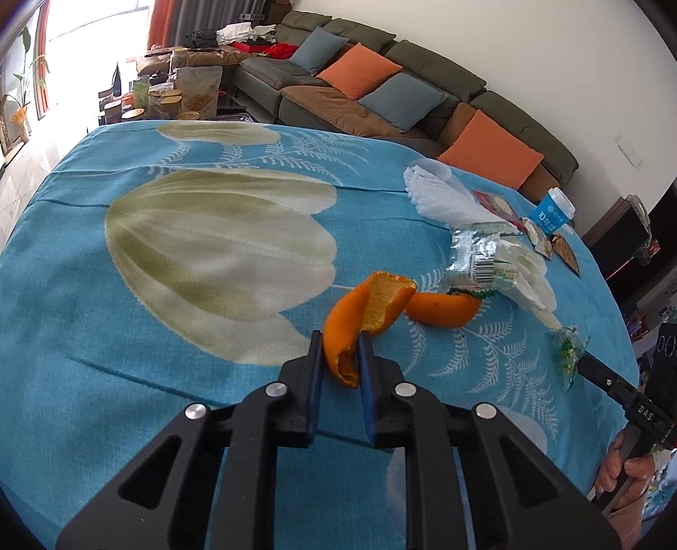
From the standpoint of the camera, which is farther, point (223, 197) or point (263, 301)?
point (223, 197)

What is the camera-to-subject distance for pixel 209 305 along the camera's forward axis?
11.7cm

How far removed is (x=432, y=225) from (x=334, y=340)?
0.151 meters

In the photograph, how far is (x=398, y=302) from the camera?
0.127 m

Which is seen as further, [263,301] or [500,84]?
[500,84]

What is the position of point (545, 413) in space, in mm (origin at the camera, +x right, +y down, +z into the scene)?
(169, 114, 144)

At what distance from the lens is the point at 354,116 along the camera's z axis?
1143mm

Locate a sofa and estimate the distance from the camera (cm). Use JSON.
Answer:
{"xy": [326, 108], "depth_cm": 113.1}

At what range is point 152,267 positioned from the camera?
0.377 feet

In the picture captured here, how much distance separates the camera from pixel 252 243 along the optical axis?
14.6cm

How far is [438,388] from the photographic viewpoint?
133 millimetres

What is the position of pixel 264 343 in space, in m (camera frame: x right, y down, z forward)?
(-0.034, 0.032, 0.117)

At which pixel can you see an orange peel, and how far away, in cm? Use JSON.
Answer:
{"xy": [367, 313], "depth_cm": 12.6}

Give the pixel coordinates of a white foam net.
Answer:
(440,197)

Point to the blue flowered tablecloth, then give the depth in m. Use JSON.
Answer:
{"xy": [164, 339], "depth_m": 0.100}

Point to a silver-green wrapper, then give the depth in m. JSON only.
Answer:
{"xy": [475, 257], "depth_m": 0.145}

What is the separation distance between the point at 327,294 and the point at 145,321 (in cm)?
9.7

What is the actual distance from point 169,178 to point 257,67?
1.901 meters

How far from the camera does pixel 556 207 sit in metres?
0.291

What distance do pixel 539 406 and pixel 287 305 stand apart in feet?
0.678

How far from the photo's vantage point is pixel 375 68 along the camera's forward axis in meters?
1.250
